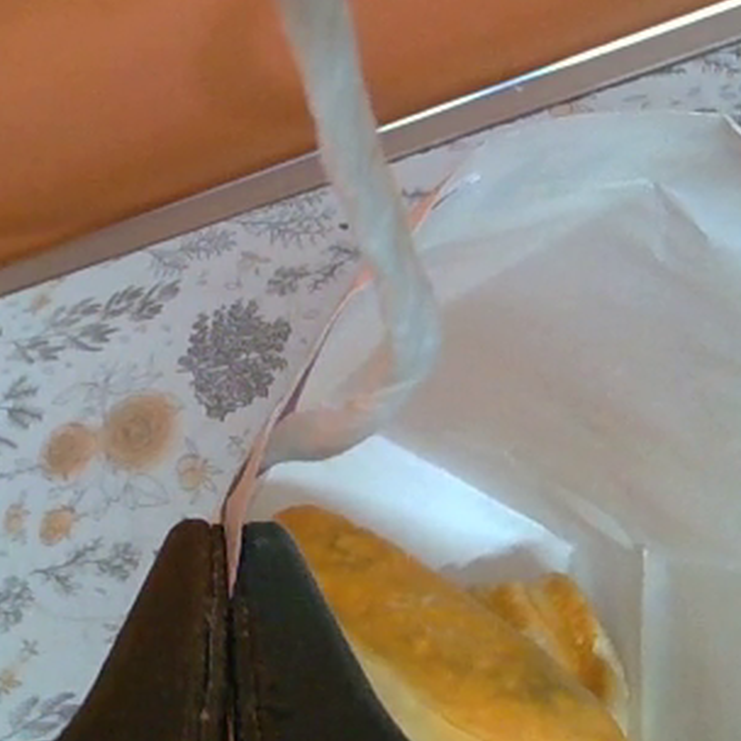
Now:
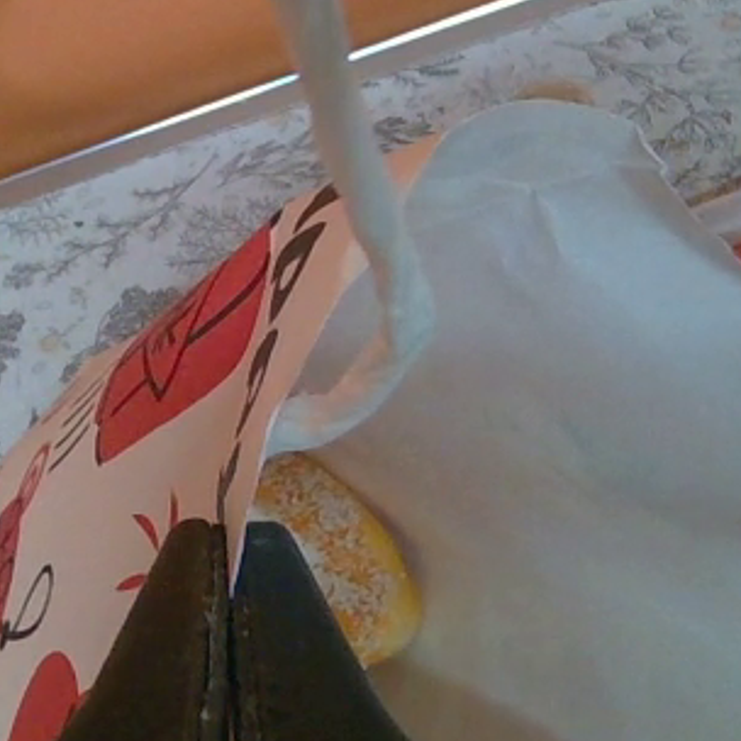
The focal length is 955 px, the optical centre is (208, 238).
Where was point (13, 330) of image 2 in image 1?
[279, 339]
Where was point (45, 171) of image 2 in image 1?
[303, 167]
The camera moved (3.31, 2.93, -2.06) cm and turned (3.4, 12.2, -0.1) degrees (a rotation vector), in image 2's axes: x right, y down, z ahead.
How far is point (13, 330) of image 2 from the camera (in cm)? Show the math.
Match in image 1: (279, 339)
Lens distortion: small
Corrected for the turn = (279, 339) rotated by (-3.4, -12.2, 0.1) degrees = (74, 398)
Disparity in y = 398 - 330 = 68 px
Pixels from centre = 398 - 238 = 160 px
Depth = (focal length * move down - pixels from centre * move ahead) / disparity = (955 * 2.93 - 160 * (-2.06)) / 68 = (2798.15 - (-329.6)) / 68 = 3127.75 / 68 = 46.0 cm
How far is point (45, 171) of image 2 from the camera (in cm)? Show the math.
Match in image 1: (303, 167)
Lens distortion: small
Corrected for the turn = (303, 167) rotated by (-3.4, -12.2, 0.1) degrees = (99, 224)
Disparity in x = 99 - 45 = 54 px
Pixels from centre = 99 - 208 = -109 px
Depth = (focal length * move right - pixels from centre * move ahead) / disparity = (955 * 3.31 - (-109) * (-2.06)) / 54 = (3161.05 - 224.54) / 54 = 2936.51 / 54 = 54.4 cm
